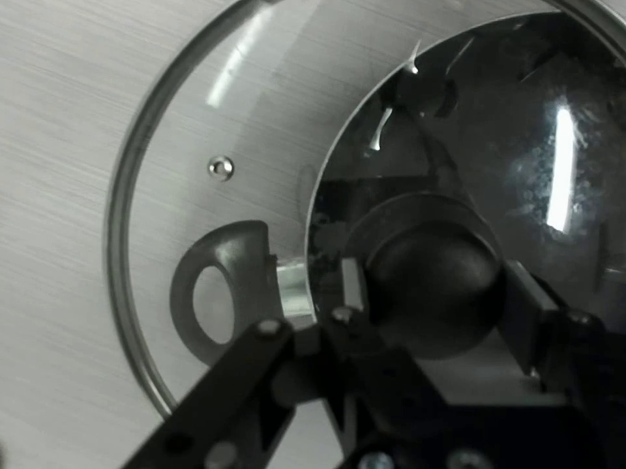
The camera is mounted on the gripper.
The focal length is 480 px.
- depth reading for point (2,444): 41.7 cm
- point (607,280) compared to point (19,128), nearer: point (607,280)
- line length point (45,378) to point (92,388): 4.1 cm
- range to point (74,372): 40.0 cm
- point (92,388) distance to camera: 40.0 cm
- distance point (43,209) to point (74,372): 13.4 cm
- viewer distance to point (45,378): 40.5 cm
